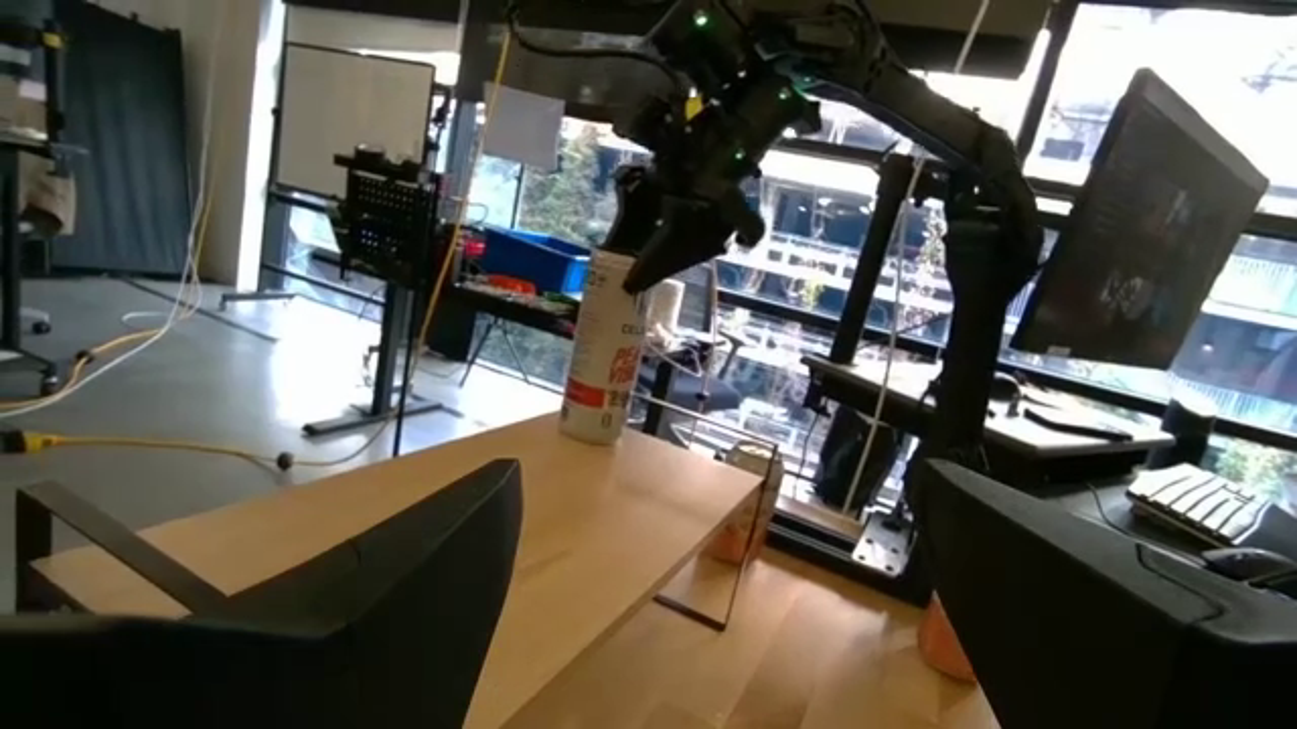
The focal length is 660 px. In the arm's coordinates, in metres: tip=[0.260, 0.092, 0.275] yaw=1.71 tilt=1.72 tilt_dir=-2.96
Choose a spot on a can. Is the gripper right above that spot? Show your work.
Can: at (602, 351)
Spot straight below the gripper: below the image
Offset right in the image ≈ -0.041 m
Offset up in the image ≈ 0.402 m
Image right, in the arm's axes = (cos(yaw), sin(yaw)) = (cos(1.71), sin(1.71)) = (-0.139, 0.990)
Image up, in the arm's axes = (-sin(yaw), cos(yaw)) = (-0.990, -0.139)
Move = offset right * image right + offset up * image up = -0.041 * (-0.139, 0.990) + 0.402 * (-0.990, -0.139) = (-0.392, -0.096) m
Target = tip + move = (0.260, 0.092) + (-0.392, -0.096) = (-0.132, -0.004) m
Distance to move = sqrt((-0.392)^2 + (-0.096)^2) = 0.404 m
Lined up (within 0.02 m)? 0.404 >= 0.02, so no
